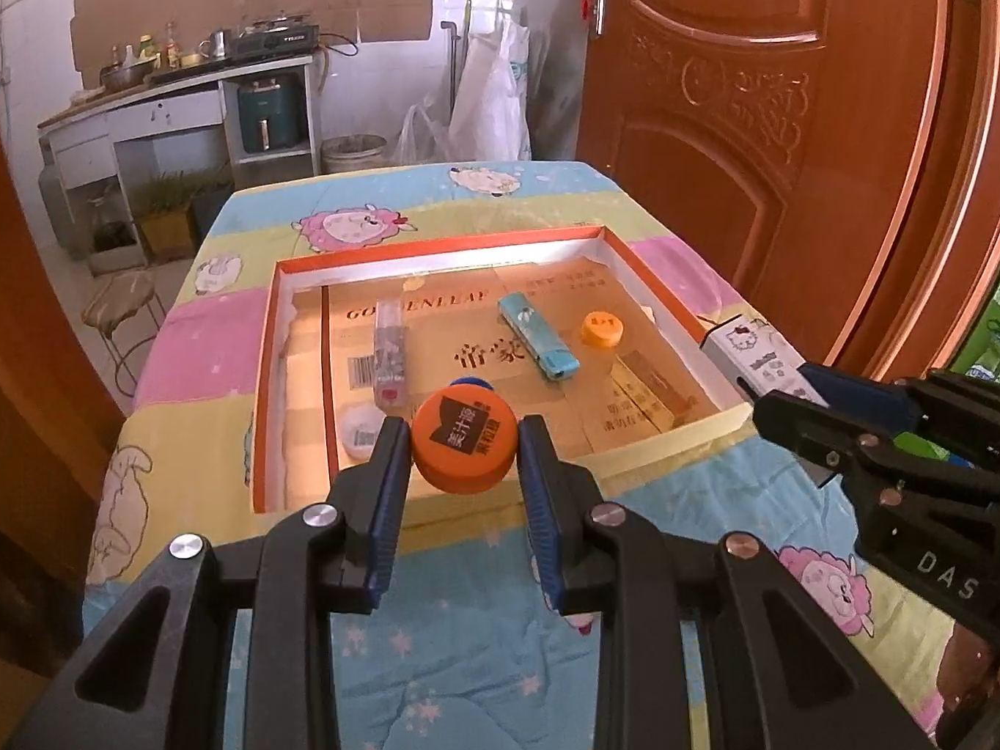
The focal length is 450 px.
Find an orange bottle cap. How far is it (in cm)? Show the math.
Position in the image: (463, 430)
Edges: (464, 383), (464, 493)
Size in the image = 493 - 383 = 110 px
Actual size ≈ 3.1 cm
Depth = focal length * actual size / size in the image = 450 * 3.1 / 110 = 12.7 cm
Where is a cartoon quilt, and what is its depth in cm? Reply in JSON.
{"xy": [463, 659], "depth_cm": 15.7}
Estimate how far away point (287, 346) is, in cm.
30.8
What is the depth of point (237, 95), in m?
1.386
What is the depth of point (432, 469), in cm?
11.2
